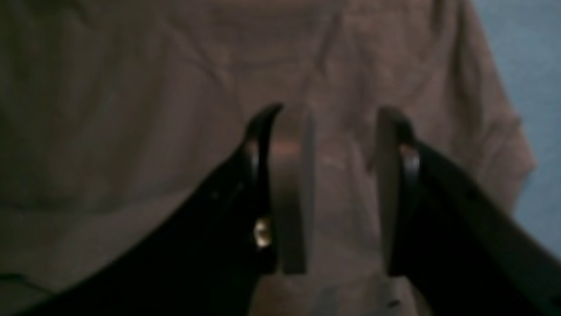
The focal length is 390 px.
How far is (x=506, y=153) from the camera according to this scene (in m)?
0.172

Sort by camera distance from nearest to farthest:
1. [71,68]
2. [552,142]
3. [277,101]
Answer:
[552,142]
[277,101]
[71,68]

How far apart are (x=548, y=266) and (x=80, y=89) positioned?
0.283m

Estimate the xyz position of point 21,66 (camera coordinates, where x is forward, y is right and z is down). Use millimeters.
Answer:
(296, -175, -63)

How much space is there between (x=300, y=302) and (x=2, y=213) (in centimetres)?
20.1

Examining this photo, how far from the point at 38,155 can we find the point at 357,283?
8.53 inches

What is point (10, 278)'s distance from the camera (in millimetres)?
259

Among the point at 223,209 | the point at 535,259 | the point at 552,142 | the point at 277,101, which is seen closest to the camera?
the point at 535,259

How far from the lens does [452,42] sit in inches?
7.55

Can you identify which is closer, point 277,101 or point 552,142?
point 552,142

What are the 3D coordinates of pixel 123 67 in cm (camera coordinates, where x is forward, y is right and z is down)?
(26.6, -9.8, -5.8)

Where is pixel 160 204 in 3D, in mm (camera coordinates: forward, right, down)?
(235, -67, 26)

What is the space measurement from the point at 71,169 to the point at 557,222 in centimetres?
27.1

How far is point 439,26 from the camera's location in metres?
0.196

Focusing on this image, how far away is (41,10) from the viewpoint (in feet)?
0.984

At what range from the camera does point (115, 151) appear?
9.99 inches

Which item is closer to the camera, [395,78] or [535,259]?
[535,259]

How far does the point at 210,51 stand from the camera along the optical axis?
24.5 centimetres

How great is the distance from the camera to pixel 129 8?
0.272m

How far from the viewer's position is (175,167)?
0.238 metres

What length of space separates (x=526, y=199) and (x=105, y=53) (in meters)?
0.264

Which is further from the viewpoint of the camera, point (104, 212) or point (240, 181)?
point (104, 212)
